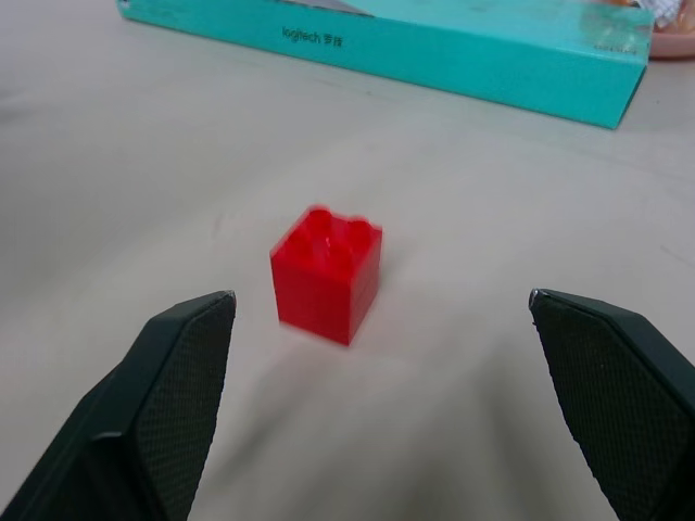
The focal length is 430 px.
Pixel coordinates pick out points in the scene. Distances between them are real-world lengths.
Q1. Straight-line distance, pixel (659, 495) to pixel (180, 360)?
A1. 3.0 in

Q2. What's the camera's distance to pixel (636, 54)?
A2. 10.3 in

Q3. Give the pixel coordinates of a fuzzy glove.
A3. not in view

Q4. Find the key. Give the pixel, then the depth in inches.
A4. not visible

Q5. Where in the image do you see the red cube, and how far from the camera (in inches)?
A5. (326, 276), 5.2 in

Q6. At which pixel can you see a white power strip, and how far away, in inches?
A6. white power strip not found

